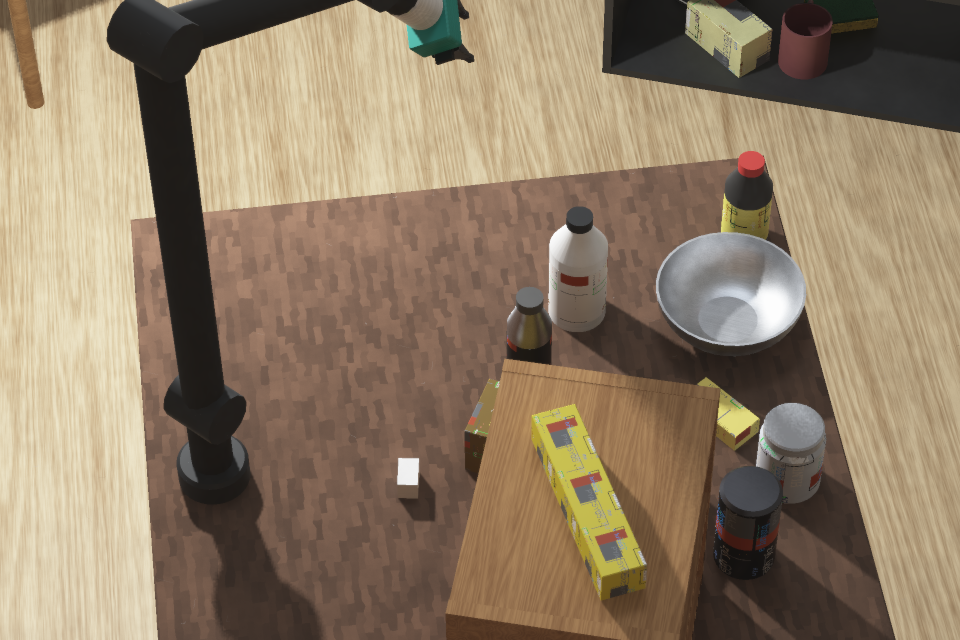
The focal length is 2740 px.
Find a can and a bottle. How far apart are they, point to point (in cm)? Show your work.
Can: pixel (747, 522), depth ≈ 283.2 cm
Bottle: pixel (578, 273), depth ≈ 306.2 cm
Difference across the image ≈ 31.0 cm
Depth difference = 306.2 - 283.2 = 23.0 cm
Straight-line distance = sqrt(difference across the image^2 + depth difference^2) = sqrt(31.0^2 + 23.0^2) = 38.6 cm
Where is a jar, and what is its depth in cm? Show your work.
Pixel: (793, 449)
Edges: (783, 502), (797, 403)
Span in the image = sqrt((797 - 783)^2 + (502 - 403)^2) = 100 px
True span ≈ 11.1 cm
Distance from the camera = focal length * true span / span in the image = 2740 * 11.1 / 100 = 304.1 cm
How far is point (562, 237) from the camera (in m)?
3.055
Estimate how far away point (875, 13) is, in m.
4.502
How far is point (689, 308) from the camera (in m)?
3.154
